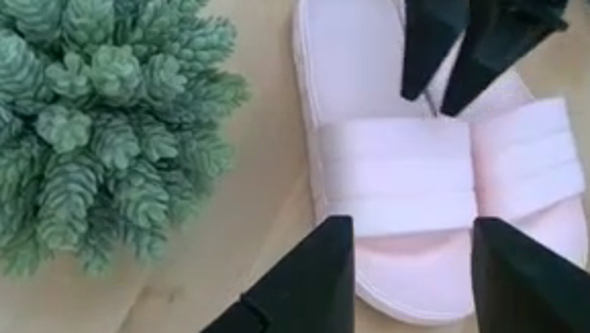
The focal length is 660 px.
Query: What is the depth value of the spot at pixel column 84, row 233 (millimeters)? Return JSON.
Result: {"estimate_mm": 290}
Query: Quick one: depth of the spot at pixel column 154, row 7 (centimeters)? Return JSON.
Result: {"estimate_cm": 28.4}
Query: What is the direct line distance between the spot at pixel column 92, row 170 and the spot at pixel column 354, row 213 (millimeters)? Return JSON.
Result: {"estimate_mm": 162}
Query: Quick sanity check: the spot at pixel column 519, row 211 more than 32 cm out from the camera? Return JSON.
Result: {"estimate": true}
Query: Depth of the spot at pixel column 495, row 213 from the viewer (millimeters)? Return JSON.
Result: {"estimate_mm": 430}
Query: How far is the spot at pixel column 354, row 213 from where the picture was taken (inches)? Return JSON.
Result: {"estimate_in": 15.2}
